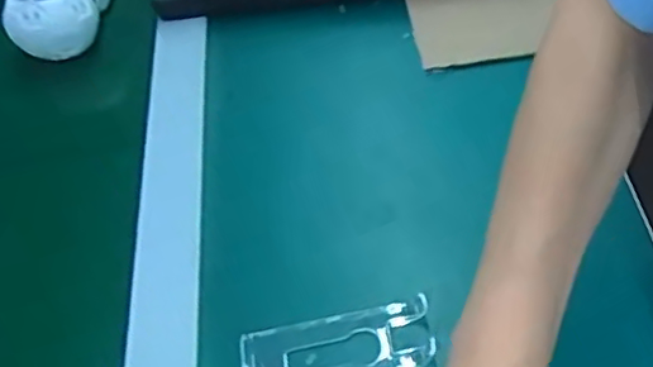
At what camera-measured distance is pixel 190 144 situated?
652 mm

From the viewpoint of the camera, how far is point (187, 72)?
66.4 cm

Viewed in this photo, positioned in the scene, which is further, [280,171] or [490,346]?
[280,171]

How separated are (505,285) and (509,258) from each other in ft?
0.039

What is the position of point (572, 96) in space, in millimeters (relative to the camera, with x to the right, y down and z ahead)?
(114, -40, 317)

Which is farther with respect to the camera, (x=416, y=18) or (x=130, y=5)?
(x=130, y=5)

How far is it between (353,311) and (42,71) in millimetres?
375

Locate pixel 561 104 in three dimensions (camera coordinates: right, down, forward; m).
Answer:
(0.109, -0.037, 0.318)

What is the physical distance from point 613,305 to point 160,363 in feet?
0.901

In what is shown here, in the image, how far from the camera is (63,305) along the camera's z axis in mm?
765

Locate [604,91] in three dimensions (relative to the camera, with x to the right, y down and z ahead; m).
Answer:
(0.129, -0.043, 0.316)

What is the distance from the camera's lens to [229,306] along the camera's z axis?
46.9cm

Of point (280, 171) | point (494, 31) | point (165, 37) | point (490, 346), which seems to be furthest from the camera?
point (165, 37)

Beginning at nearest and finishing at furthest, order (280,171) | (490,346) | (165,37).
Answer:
1. (490,346)
2. (280,171)
3. (165,37)

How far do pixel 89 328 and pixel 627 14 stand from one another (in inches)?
25.05

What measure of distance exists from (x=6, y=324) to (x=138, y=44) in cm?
28.1

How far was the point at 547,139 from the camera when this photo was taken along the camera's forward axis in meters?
0.316

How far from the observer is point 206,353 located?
0.453 meters

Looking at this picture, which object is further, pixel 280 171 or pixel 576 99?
pixel 280 171

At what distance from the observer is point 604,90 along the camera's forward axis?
31.6cm

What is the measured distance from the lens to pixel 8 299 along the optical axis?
739 mm

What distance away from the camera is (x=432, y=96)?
1.839 ft

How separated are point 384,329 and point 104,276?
1.311 feet
